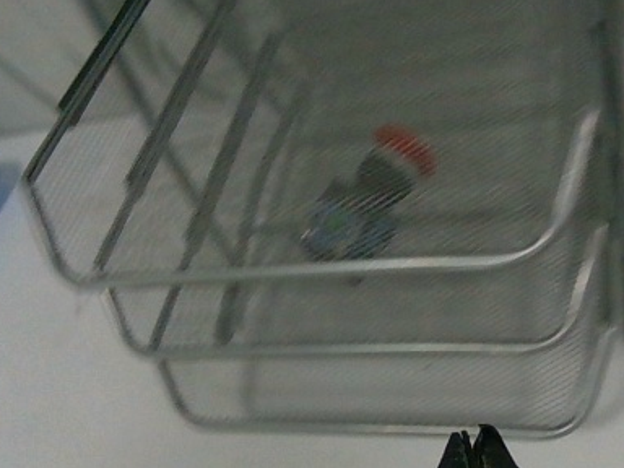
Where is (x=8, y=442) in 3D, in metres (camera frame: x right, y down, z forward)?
(-0.228, 0.159, 0.504)

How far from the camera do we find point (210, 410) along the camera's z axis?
44.3 centimetres

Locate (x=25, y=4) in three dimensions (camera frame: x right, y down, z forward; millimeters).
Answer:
(-235, -188, 587)

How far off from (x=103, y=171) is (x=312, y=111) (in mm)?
250

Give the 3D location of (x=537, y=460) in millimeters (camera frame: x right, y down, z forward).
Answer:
(123, 124, 333)

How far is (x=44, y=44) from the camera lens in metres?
0.63

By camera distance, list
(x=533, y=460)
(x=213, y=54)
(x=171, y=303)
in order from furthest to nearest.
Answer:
1. (x=213, y=54)
2. (x=171, y=303)
3. (x=533, y=460)

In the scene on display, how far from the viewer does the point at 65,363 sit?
53.2 cm

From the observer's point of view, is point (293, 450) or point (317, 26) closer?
point (293, 450)

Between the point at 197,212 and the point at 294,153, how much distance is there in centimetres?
13.9

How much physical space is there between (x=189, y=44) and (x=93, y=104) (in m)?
0.13

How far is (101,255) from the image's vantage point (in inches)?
13.28

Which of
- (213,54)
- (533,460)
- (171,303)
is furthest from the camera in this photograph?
(213,54)

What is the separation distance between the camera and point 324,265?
0.27 metres

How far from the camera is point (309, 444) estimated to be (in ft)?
1.30

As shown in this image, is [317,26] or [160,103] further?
[317,26]

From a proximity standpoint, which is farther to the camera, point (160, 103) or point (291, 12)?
point (291, 12)

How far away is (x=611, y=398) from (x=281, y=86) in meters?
0.38

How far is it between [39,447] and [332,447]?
0.770 ft

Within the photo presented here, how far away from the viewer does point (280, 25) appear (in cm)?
53.6

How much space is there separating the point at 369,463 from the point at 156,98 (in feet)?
0.86

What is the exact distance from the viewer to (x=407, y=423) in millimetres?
378

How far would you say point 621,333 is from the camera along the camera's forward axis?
359mm
